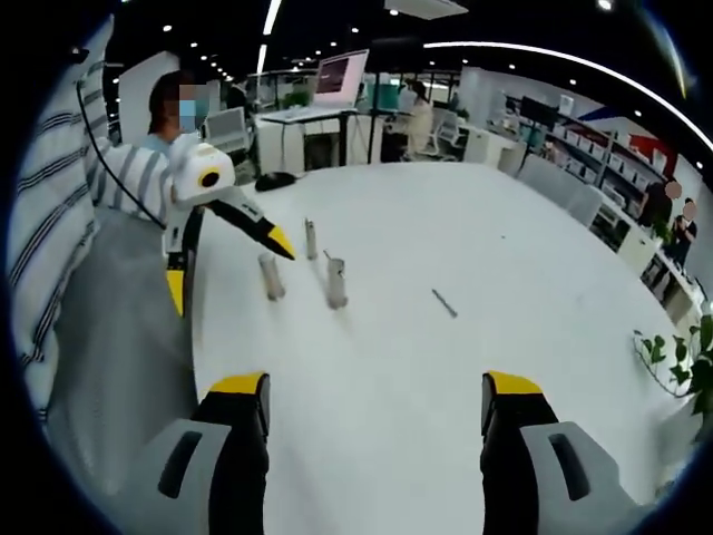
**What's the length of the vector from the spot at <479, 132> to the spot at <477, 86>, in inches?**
98.5 inches

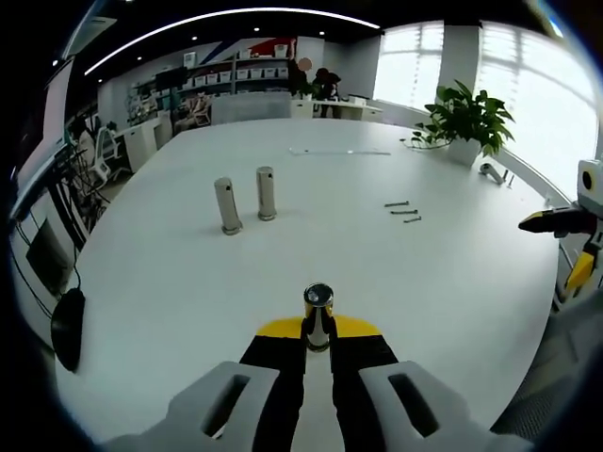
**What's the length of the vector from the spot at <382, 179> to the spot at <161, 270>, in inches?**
15.5 inches

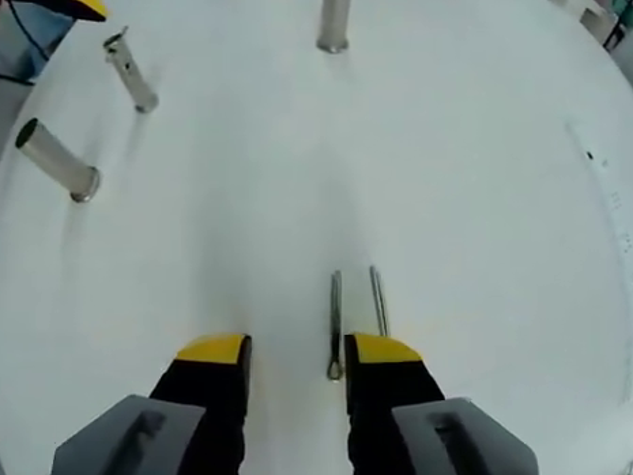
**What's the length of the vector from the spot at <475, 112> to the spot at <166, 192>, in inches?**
8.6 inches

